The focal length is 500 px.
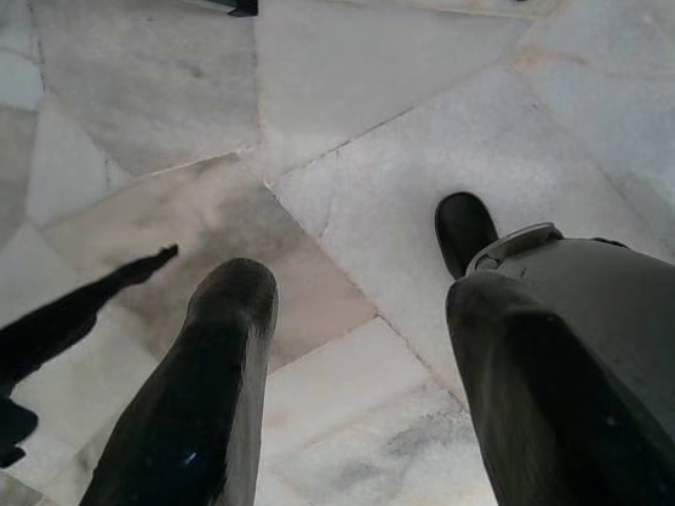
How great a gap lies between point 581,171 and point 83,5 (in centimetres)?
66.1

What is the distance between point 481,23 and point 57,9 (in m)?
0.54

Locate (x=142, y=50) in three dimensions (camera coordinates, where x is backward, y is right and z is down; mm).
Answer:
(-624, -249, -260)

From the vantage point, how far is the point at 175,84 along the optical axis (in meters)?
0.63

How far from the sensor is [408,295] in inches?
25.38

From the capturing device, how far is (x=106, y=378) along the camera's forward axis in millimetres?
722

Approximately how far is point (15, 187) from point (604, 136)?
0.78 meters

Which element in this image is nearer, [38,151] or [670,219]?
[670,219]

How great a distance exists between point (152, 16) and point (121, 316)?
1.338ft

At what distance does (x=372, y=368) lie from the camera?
669 mm

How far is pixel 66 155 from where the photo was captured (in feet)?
2.19

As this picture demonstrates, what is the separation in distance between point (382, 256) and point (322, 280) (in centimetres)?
8.5

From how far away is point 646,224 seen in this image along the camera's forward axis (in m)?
0.60

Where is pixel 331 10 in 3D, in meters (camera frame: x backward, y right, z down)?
(-0.578, -0.007, -0.285)

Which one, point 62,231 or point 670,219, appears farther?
point 62,231

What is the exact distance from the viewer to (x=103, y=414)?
0.73m

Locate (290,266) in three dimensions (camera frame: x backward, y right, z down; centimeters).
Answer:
(-65.7, -6.3, 1.8)

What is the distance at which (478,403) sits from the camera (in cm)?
9.0

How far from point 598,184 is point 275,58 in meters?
0.42

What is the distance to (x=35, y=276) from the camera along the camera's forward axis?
707mm
